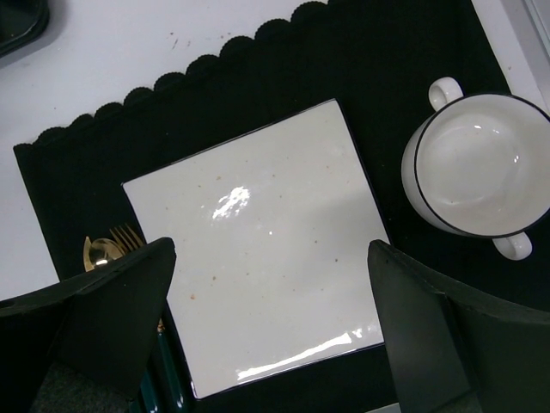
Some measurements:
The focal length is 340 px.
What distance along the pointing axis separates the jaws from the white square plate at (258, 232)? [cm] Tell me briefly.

About 9.6 cm.

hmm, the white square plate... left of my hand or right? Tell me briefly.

My answer: left.

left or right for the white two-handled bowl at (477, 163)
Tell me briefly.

It's right for the white two-handled bowl.

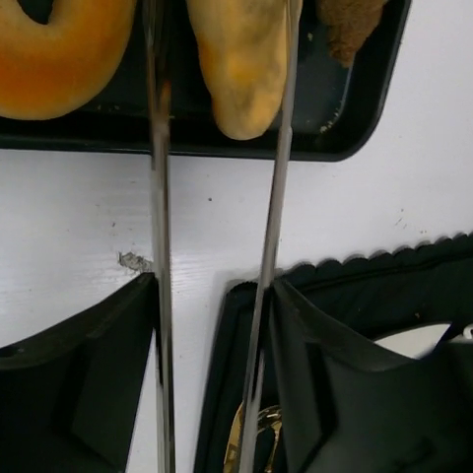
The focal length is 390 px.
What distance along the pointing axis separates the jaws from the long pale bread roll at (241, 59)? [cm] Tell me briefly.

About 9.3 cm.

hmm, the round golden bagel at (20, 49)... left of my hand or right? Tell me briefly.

My answer: left.

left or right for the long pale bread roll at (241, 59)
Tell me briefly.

It's right for the long pale bread roll at (241, 59).

